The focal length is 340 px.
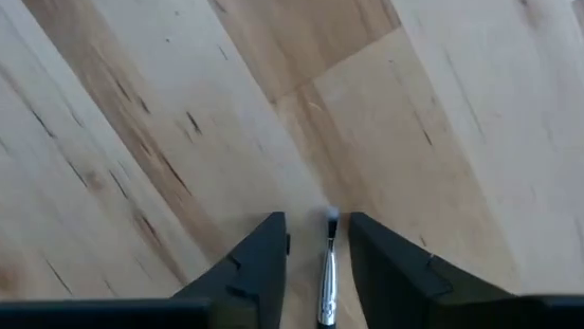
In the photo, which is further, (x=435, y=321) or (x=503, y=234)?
(x=503, y=234)

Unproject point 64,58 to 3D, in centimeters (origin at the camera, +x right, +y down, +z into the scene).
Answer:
(-6.5, -3.0, 9.7)

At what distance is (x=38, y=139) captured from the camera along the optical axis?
0.10 m

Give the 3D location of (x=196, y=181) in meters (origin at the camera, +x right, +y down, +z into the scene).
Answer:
(-0.029, 0.005, 0.106)

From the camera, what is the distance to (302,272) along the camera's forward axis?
11.4 centimetres

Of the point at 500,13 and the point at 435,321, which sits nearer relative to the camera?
the point at 435,321

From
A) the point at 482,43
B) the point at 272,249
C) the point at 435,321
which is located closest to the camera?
the point at 435,321

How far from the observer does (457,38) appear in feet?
0.32

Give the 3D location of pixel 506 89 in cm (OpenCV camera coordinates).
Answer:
(6.4, -2.2, 10.2)

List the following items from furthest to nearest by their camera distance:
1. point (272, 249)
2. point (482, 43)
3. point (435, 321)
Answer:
point (482, 43)
point (272, 249)
point (435, 321)

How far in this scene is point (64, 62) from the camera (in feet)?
0.32

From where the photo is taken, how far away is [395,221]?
0.363ft

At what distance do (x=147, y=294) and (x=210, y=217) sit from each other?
0.117 ft

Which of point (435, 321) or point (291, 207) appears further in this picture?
point (291, 207)

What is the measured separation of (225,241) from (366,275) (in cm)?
4.6

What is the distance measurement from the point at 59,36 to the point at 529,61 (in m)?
0.14

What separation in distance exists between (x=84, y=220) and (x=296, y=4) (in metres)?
0.09

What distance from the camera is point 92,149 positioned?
103 mm

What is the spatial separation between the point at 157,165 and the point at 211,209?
2.1 cm

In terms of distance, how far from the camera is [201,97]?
0.10 m

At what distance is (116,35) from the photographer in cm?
9.6

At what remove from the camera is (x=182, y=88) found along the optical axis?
0.327 ft
